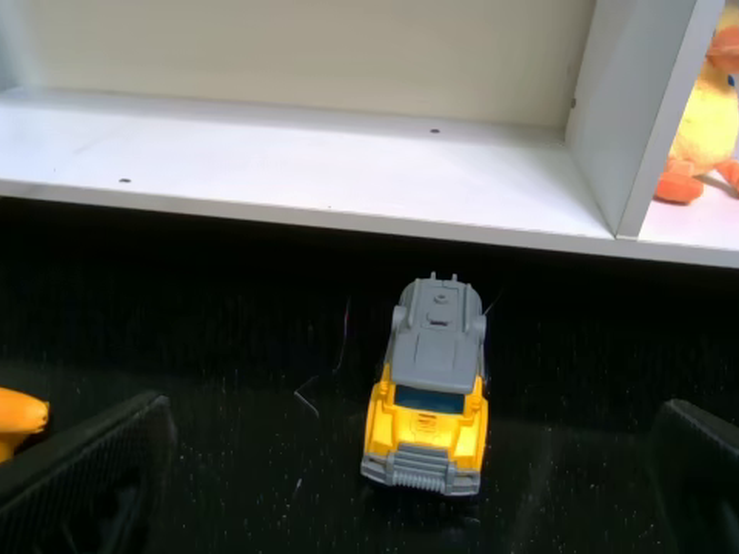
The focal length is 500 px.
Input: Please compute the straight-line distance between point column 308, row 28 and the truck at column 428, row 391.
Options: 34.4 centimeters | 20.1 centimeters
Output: 34.4 centimeters
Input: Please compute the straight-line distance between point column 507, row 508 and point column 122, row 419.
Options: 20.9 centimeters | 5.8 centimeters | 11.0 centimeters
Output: 20.9 centimeters
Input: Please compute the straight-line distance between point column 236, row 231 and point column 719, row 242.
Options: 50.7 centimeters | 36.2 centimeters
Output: 36.2 centimeters
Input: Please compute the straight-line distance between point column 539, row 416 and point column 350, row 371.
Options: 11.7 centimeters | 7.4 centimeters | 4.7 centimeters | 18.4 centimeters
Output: 11.7 centimeters
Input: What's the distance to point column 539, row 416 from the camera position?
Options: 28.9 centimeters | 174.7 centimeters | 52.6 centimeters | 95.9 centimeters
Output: 28.9 centimeters
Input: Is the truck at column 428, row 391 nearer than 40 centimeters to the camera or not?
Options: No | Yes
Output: Yes
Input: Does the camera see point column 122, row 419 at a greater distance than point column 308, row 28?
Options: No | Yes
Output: No
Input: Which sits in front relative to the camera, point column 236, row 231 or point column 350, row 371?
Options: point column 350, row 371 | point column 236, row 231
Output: point column 350, row 371
